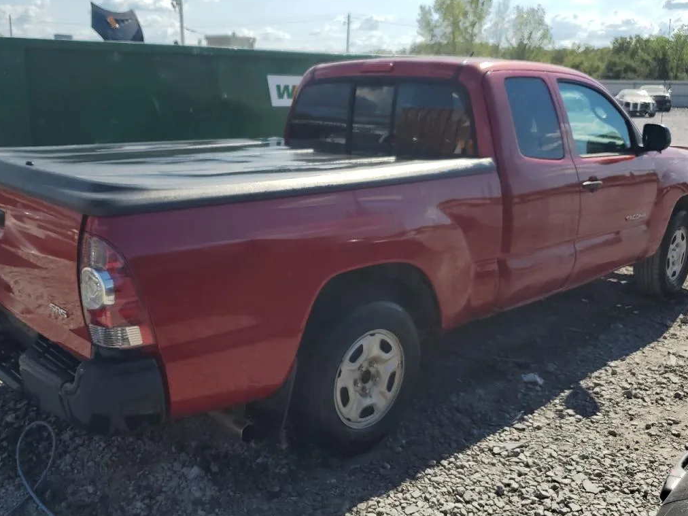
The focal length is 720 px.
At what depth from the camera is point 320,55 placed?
8.44 meters

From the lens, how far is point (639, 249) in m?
5.41

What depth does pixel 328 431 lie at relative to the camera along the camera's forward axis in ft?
10.9

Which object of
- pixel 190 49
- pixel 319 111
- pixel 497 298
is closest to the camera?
pixel 497 298

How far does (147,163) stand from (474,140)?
176 centimetres

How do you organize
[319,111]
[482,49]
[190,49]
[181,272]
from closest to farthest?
1. [181,272]
2. [319,111]
3. [190,49]
4. [482,49]

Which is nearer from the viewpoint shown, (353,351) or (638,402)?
(353,351)

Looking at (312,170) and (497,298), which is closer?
(312,170)

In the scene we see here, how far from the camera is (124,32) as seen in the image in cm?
1012

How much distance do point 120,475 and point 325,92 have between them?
2.81 m

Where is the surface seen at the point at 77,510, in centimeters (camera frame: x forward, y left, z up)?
(306, 114, -108)

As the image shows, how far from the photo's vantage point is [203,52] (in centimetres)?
729

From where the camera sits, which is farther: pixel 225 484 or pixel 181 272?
pixel 225 484

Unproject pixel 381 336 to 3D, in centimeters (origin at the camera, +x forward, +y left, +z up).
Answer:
(345, -18, -37)

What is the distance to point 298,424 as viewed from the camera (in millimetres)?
3361

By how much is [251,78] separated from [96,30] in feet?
12.1

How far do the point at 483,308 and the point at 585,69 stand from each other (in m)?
70.8

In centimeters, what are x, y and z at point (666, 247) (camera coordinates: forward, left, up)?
(587, -259, 8)

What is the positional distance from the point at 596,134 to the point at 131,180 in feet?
10.9

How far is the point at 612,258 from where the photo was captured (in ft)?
16.7

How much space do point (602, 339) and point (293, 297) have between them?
3084 millimetres

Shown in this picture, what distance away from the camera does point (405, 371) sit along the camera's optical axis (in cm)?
363

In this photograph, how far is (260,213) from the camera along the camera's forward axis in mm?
2773
